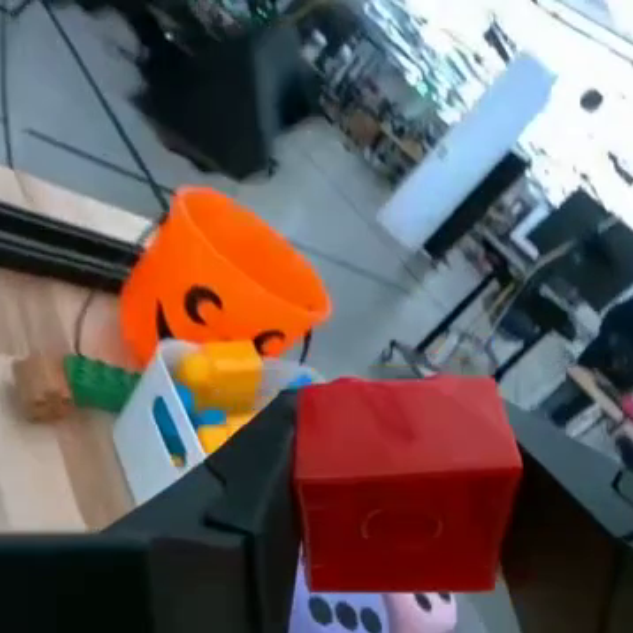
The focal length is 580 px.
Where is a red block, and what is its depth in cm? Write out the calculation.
Pixel: (407, 457)
Edge pixels: (296, 487), (518, 482)
Size in the image = sqrt((518 - 296)^2 + (487 - 482)^2) = 222 px
Actual size ≈ 3.2 cm
Depth = focal length * actual size / size in the image = 580 * 3.2 / 222 = 8.4 cm
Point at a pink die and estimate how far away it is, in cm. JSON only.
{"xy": [423, 610], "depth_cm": 38.0}
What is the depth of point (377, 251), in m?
5.422
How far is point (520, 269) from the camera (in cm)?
327.5
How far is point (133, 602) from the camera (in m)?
0.036
